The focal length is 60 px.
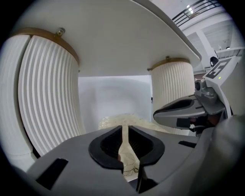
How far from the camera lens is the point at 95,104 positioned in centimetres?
52.5

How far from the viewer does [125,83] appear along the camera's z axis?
60.0 centimetres

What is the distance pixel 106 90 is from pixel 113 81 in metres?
0.118

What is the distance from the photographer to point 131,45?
0.159 metres

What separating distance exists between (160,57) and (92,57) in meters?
0.315

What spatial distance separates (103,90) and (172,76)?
541 millimetres

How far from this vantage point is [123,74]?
48.4cm

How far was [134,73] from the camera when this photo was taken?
1.563 feet

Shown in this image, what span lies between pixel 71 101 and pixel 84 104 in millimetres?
418

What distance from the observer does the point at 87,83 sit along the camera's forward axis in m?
0.498

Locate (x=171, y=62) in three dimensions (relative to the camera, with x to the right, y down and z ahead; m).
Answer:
(0.224, -0.170, 0.205)

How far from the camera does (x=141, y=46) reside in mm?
164

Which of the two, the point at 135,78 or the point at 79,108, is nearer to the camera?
the point at 79,108

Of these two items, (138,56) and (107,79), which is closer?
(138,56)

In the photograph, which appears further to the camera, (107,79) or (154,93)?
(107,79)

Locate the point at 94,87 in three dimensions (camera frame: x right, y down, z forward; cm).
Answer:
(-29.1, -9.5, 51.8)

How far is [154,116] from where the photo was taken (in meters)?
0.122
